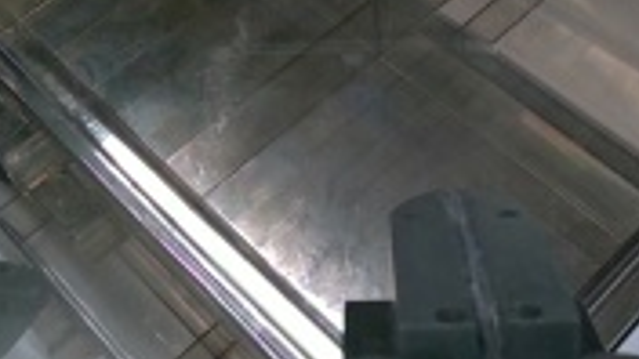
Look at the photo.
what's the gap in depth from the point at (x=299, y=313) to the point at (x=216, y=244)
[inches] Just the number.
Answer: 1.1
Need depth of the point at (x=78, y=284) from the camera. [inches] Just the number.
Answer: 9.4
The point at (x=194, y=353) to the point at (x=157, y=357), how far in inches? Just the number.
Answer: 0.4
